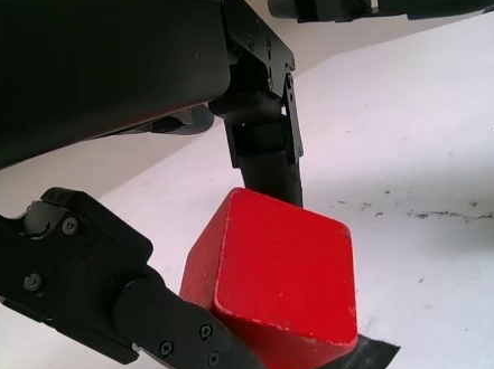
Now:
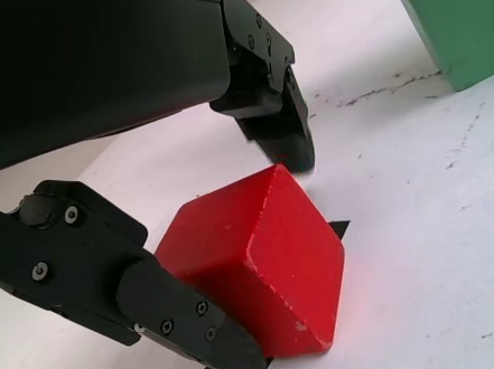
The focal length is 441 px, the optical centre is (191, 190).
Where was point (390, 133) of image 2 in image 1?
[455, 267]
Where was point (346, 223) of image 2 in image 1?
[396, 348]
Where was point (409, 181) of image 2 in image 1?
[466, 329]
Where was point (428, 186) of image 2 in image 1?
[484, 342]
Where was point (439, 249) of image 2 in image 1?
out of view
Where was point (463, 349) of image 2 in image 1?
out of view
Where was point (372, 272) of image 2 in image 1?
out of view
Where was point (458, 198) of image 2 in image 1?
out of view
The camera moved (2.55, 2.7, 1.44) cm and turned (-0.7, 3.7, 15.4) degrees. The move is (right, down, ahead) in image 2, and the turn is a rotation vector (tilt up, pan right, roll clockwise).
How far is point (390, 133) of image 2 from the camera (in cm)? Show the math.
Match in image 1: (455, 267)
Lens distortion: small
With the camera's turn undone = (455, 267) rotated by (0.7, -3.7, -15.4) degrees = (427, 192)
Shift in y = 192 - 133 = 59 px
Pixels from centre = 192 - 190 = 2 px
Depth = (focal length * move down - pixels from centre * move ahead) / shift = (441 * 2.7 - 2 * 1.44) / 59 = (1190.7 - 2.88) / 59 = 1187.82 / 59 = 20.1 cm
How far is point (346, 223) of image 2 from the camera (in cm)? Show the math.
Match in image 1: (396, 348)
Lens distortion: small
With the camera's turn undone = (396, 348) rotated by (0.7, -3.7, -15.4) degrees = (394, 283)
Shift in y = 283 - 223 = 60 px
Pixels from centre = 283 - 190 = 93 px
Depth = (focal length * move down - pixels from centre * move ahead) / shift = (441 * 2.7 - 93 * 1.44) / 60 = (1190.7 - 133.92) / 60 = 1056.78 / 60 = 17.6 cm
